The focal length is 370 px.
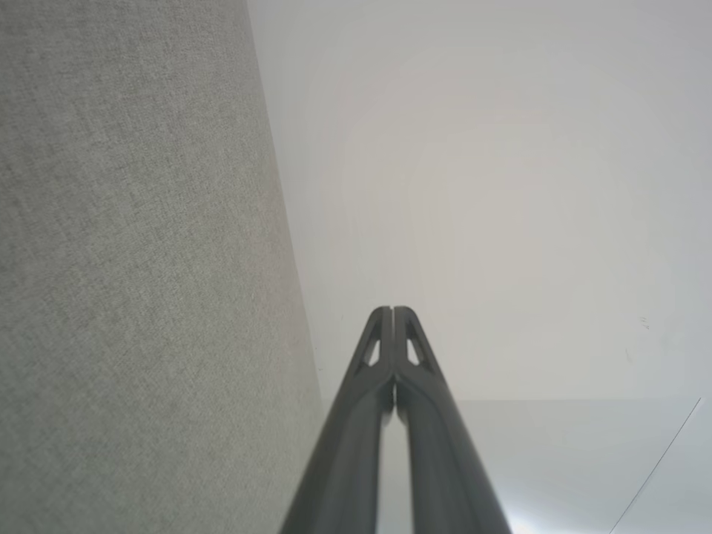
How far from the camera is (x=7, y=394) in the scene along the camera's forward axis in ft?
0.451

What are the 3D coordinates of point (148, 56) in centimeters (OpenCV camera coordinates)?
(-10.7, -10.8, 19.3)

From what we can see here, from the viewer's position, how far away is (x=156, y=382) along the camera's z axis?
206mm

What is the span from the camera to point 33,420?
147 millimetres

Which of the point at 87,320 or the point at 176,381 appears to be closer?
the point at 87,320

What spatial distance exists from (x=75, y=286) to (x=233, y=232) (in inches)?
5.19

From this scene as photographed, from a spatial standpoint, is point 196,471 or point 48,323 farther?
point 196,471

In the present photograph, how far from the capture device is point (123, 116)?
0.585 ft

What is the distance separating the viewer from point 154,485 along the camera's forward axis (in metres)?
0.207

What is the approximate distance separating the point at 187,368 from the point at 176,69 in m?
0.176

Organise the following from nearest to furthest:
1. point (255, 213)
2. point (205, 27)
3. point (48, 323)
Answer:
point (48, 323) < point (205, 27) < point (255, 213)

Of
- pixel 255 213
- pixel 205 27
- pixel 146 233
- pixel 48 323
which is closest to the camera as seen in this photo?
pixel 48 323

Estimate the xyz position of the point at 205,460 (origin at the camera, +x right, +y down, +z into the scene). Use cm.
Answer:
(-9.7, 12.6, 25.0)

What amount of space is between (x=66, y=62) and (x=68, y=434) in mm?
151

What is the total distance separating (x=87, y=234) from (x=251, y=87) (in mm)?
225

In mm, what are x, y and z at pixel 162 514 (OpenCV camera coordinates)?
(-107, 137, 213)

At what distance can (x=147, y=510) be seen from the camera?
20.3 cm

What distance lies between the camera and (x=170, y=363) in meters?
0.216

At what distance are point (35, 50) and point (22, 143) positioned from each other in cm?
3.6

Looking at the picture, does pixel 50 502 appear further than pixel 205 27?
No

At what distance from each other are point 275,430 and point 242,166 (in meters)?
0.253

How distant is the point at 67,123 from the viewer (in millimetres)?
152

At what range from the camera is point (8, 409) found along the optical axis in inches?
5.45
